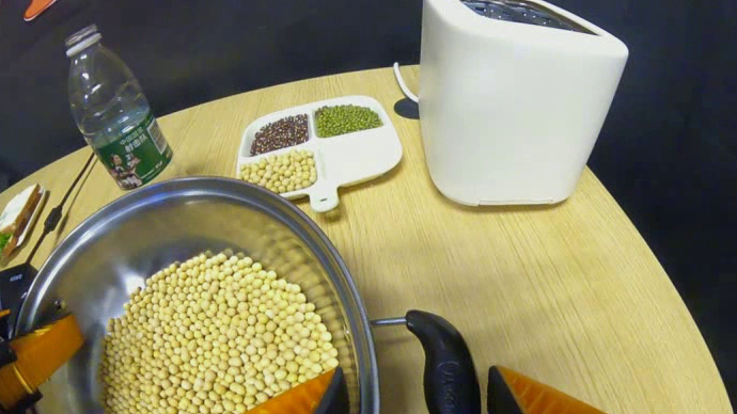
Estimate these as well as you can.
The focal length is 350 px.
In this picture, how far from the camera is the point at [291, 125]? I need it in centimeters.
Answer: 35.8 cm.
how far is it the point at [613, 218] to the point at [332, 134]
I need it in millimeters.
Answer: 273 mm.
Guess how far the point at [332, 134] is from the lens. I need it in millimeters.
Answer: 329 mm.
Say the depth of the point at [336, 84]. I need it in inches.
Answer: 18.1 in.
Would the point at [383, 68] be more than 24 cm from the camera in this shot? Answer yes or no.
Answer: Yes.
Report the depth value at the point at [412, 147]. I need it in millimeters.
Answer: 321 mm.
